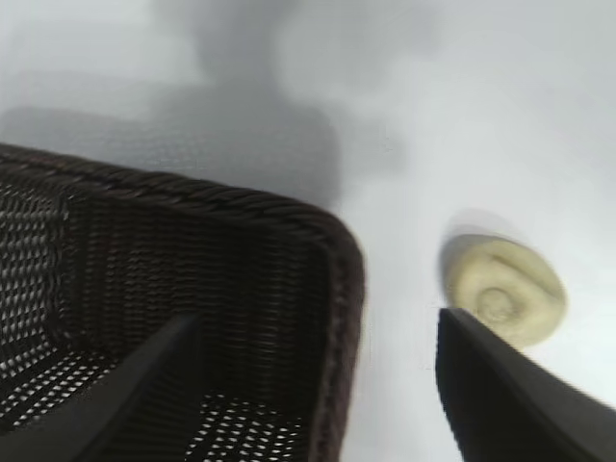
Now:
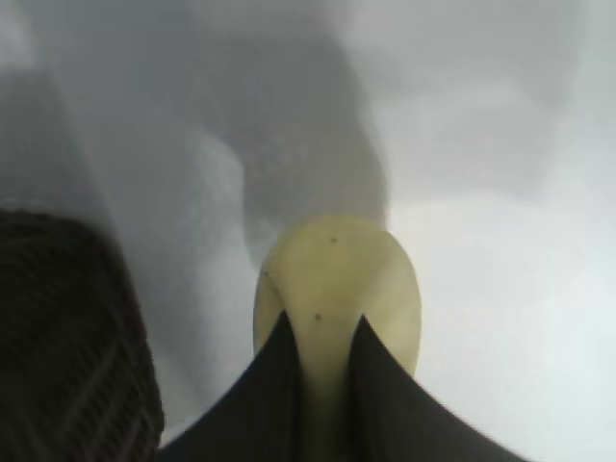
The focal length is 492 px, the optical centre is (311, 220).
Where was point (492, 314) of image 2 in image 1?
[597, 320]
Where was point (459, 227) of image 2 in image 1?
[580, 258]
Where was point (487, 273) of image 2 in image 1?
[596, 290]
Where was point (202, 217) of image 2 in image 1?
[410, 235]
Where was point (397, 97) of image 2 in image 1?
[550, 176]
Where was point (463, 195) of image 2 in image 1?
[584, 237]
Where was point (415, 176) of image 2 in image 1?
[555, 223]
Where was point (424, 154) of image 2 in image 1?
[563, 210]
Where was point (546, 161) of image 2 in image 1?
out of view
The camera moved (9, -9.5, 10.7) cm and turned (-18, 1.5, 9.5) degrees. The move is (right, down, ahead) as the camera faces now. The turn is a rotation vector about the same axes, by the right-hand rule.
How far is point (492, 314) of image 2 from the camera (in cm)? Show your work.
Match in image 1: (597, 320)
Lens distortion: small
Without the rotation = (597, 320) rotated by (18, -1.5, -9.5) degrees = (580, 117)
Disparity in y = 117 − 314 = -197 px
Pixels from centre = 117 − 220 = -103 px
Depth = (focal length × move down − pixels from centre × move ahead) / disparity = (492 × (-9.5) − (-103) × 10.7) / (-197) = (-4674 − (-1102.1)) / (-197) = -3571.9 / (-197) = 18.1 cm
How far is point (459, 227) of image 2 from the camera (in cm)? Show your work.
Match in image 1: (580, 258)
Lens distortion: small
Without the rotation = (580, 258) rotated by (18, -1.5, -9.5) degrees = (563, 56)
Disparity in y = 56 − 227 = -171 px
Pixels from centre = 56 − 220 = -164 px
Depth = (focal length × move down − pixels from centre × move ahead) / disparity = (492 × (-9.5) − (-164) × 10.7) / (-171) = (-4674 − (-1754.8)) / (-171) = -2919.2 / (-171) = 17.1 cm
